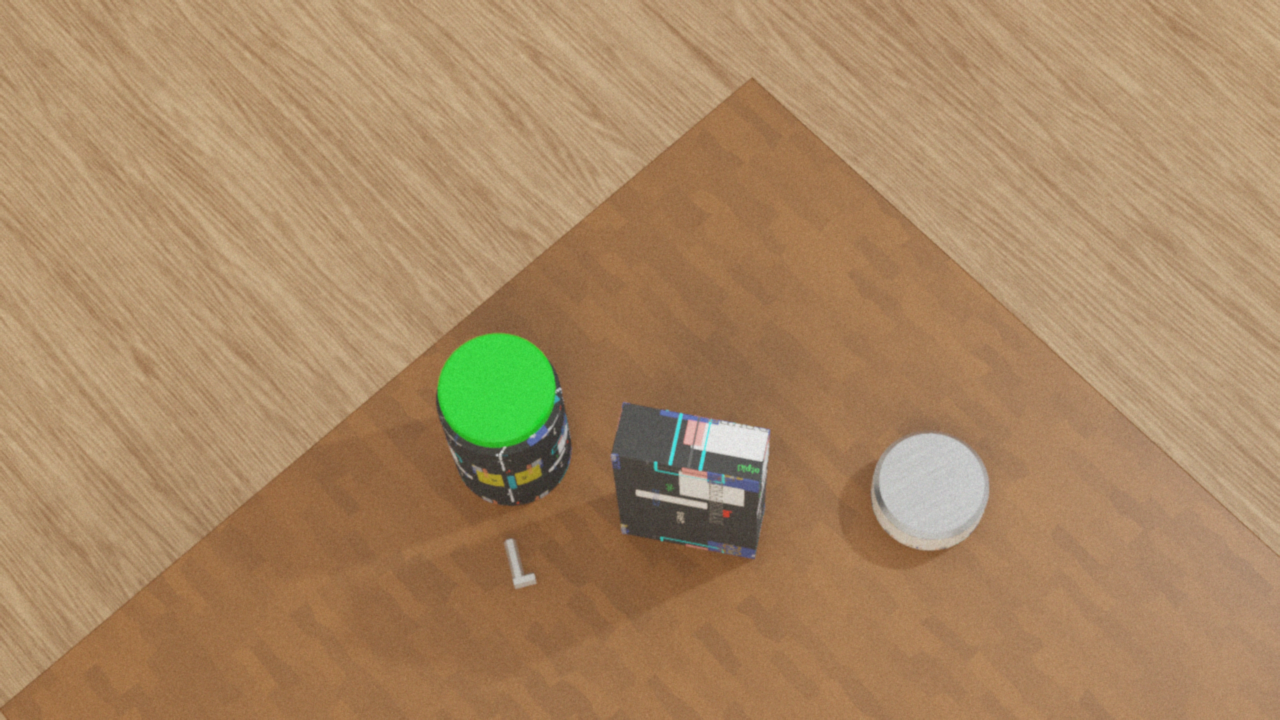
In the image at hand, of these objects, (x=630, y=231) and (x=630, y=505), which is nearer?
(x=630, y=505)

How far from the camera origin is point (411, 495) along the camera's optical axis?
61.82 inches

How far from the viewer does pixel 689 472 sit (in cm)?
138.9

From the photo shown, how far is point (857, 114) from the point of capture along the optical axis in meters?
2.640

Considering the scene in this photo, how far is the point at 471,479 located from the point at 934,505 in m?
0.341

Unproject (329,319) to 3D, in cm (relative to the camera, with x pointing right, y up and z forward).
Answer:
(-38.4, 5.0, 255.7)

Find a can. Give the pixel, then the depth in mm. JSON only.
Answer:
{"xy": [929, 490], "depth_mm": 1521}

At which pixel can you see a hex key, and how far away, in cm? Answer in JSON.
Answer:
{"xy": [517, 566], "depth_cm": 153.8}

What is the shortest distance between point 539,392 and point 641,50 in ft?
4.299

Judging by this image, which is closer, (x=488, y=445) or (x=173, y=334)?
(x=488, y=445)

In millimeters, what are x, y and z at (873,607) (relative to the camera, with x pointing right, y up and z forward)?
(172, -182, 1525)

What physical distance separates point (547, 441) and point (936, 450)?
0.957ft

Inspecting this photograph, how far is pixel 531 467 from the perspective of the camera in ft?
4.897

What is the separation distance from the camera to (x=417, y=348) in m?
2.539

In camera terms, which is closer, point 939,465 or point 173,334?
point 939,465

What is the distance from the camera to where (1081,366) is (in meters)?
2.499

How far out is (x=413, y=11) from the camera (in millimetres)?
2721

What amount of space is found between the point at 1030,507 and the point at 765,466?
0.241 metres

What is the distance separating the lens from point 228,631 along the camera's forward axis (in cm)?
153.5
